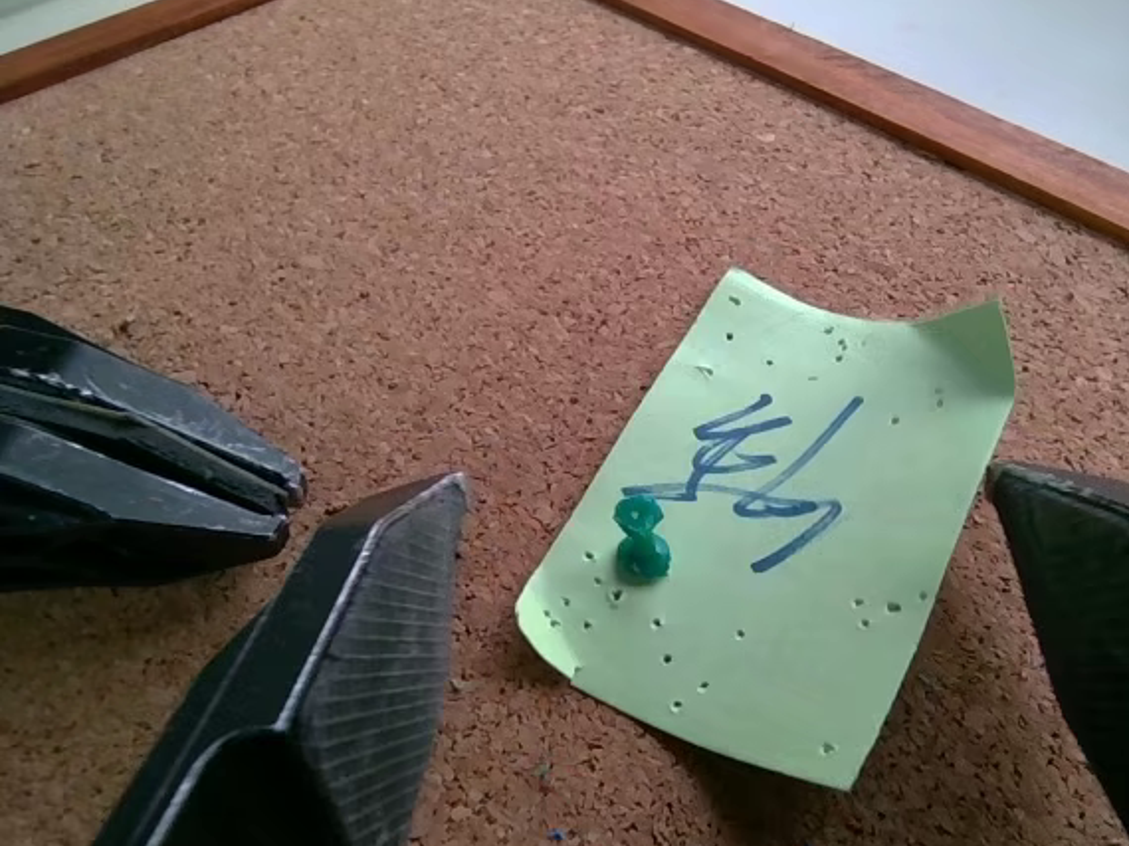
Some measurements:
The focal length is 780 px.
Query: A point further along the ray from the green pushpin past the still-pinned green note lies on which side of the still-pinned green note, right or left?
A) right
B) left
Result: A)
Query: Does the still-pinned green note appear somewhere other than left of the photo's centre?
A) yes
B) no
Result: A)
